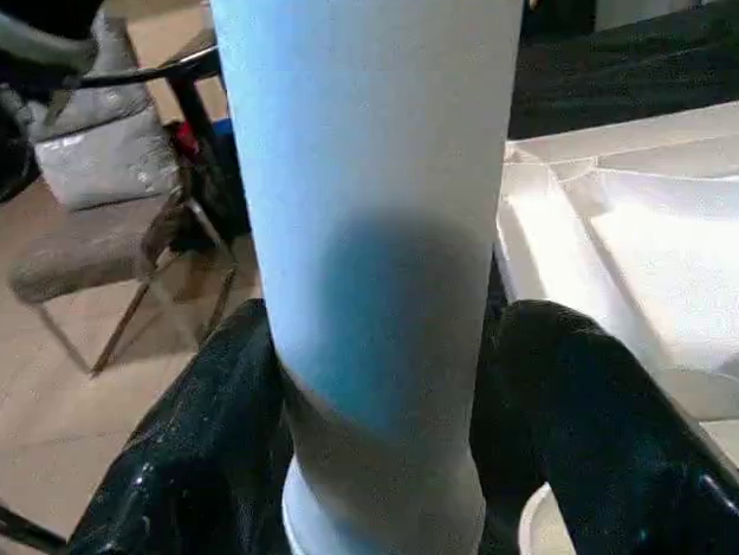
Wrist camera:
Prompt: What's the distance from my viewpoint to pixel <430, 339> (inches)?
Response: about 3.0 inches

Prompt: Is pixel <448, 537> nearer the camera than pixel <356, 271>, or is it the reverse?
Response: pixel <356, 271>

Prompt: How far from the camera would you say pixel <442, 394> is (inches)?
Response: about 3.3 inches

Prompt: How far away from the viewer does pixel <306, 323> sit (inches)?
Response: about 3.0 inches

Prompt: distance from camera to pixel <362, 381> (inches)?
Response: about 3.0 inches

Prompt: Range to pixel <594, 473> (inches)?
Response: about 2.6 inches

